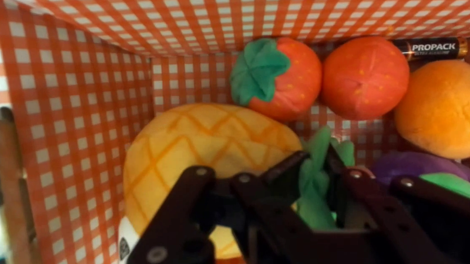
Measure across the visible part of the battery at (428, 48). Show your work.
Actual size ≈ 1.5 cm
Opposite edges: (428, 37), (429, 61)
Size in the image = √((429 − 428)² + (61 − 37)²) = 24 px
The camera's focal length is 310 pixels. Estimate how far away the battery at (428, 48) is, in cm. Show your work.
Depth = focal length × actual size / size in the image = 310 × 1.5 / 24 = 19.4 cm
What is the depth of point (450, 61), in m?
0.195
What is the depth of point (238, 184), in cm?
11.8
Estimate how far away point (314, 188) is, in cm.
11.8
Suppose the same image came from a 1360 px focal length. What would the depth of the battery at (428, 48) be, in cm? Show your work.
Depth = focal length × actual size / size in the image = 1360 × 1.5 / 24 = 85.0 cm
